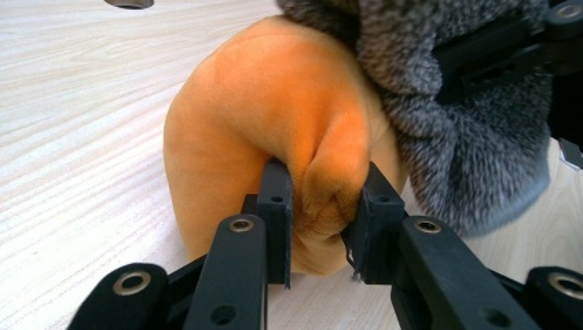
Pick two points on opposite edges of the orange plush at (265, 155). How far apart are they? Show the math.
True size: about 8.4 cm
Opposite edges: (169, 184), (386, 119)
Apparent size = sqrt((386 - 169)^2 + (184 - 119)^2) = 227 px
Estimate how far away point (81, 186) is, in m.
0.165
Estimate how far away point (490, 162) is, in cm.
10.9
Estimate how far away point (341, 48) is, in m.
0.105
